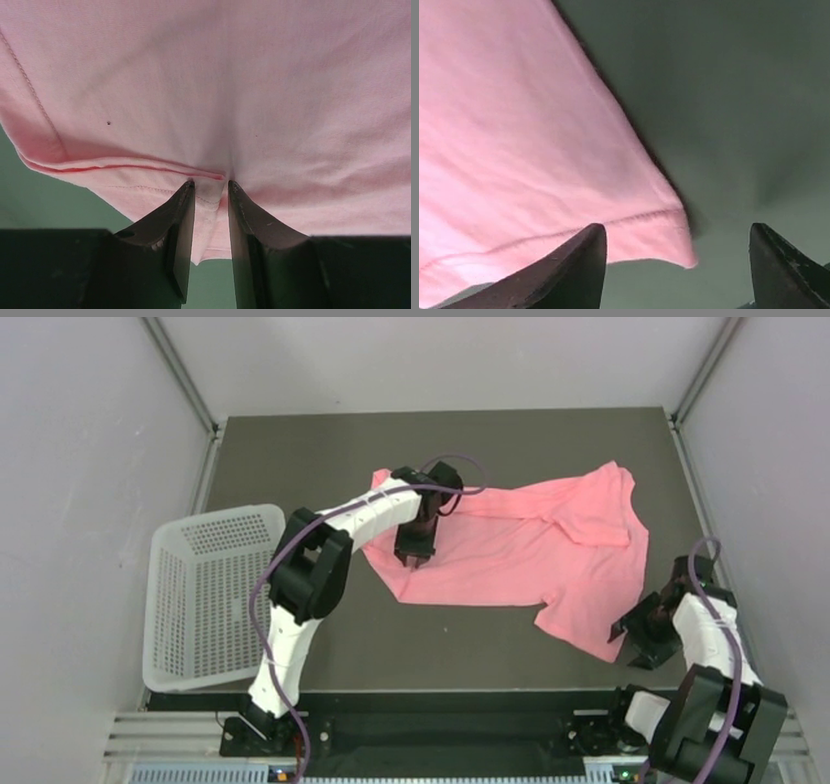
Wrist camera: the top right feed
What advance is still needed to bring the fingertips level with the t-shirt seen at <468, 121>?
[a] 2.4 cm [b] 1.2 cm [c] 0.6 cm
a
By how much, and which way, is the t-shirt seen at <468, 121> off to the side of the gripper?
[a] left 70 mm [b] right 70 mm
a
